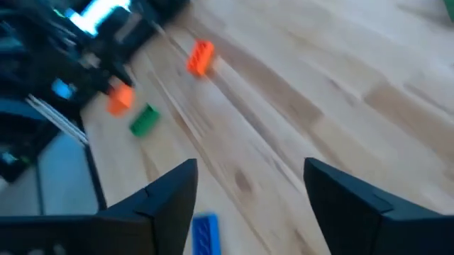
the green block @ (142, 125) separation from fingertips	38.7 centimetres
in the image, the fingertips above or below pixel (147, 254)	above
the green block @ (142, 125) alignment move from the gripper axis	left 18.3 centimetres, then down 9.6 centimetres
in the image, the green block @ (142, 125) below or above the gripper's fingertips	above
